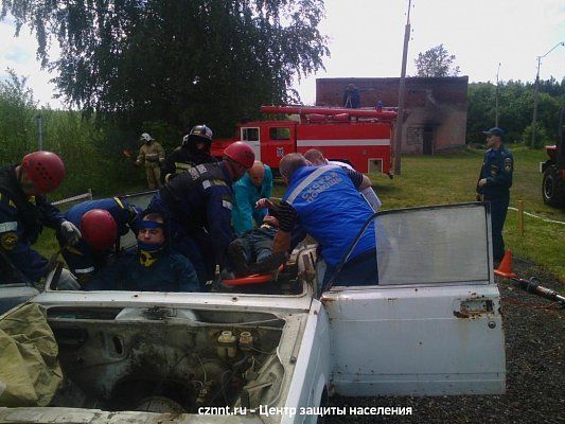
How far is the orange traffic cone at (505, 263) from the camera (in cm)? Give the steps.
Edge pixels: (507, 249), (507, 278)
Physical span ≈ 33.9 cm
Span in the image = 278 - 249 = 29 px
Focal length ≈ 520 px
Distance from the camera = focal length * physical span / span in the image = 520 * 33.9 / 29 = 607.9 cm
